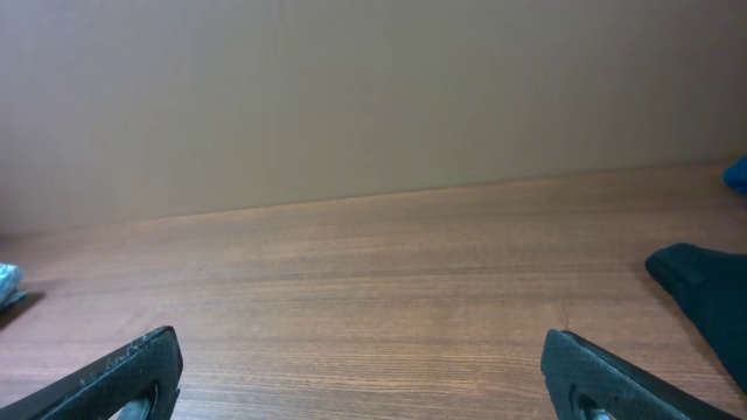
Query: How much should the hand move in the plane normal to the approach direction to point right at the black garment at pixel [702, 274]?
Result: right: 27.0 cm and down: 10.5 cm
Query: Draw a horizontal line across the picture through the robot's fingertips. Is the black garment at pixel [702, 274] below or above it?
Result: above
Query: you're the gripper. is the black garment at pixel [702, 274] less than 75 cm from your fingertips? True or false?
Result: true
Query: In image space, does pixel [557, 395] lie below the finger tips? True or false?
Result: true
